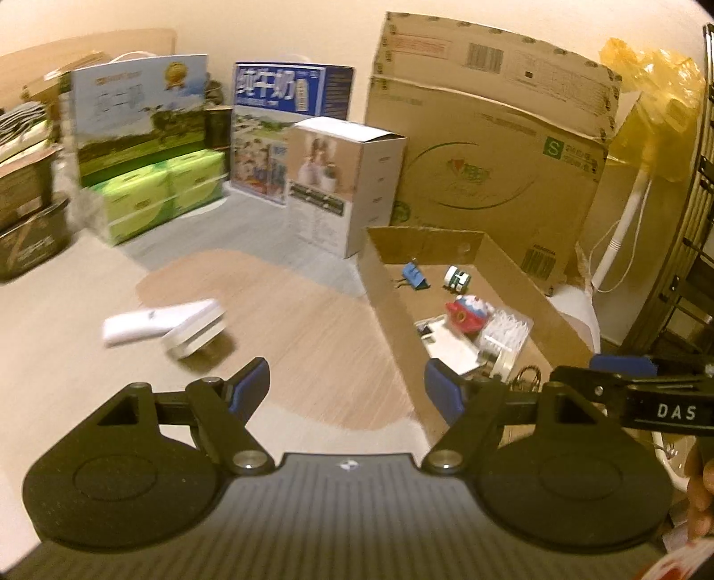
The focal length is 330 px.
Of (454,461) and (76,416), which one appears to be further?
(76,416)

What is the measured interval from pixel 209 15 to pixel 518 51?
156.7cm

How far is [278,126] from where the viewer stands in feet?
1.806

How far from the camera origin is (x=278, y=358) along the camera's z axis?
33.5cm

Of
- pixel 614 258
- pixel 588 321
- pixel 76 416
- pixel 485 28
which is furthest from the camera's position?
pixel 614 258

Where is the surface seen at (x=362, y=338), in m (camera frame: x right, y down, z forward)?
(0.016, 0.063, 0.375)

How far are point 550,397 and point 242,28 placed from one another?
166.7cm

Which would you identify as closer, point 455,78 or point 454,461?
point 454,461

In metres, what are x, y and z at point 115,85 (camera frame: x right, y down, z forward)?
(-0.370, -0.314, 0.363)

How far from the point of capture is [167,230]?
503 mm

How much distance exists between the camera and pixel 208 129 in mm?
618

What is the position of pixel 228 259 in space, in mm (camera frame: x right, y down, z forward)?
(-173, -35, 463)

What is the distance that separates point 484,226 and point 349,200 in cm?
22.8

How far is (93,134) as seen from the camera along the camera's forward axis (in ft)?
1.232

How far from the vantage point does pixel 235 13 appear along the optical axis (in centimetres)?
109.2

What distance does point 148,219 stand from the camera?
48.7cm

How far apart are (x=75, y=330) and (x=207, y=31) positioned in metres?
1.629

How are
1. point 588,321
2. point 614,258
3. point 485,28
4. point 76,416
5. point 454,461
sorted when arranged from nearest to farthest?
1. point 454,461
2. point 76,416
3. point 485,28
4. point 588,321
5. point 614,258

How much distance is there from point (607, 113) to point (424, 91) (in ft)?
0.953

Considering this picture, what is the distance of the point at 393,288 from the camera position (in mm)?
350

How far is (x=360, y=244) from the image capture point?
520 millimetres

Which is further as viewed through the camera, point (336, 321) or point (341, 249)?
point (341, 249)

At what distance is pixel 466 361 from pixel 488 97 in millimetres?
375
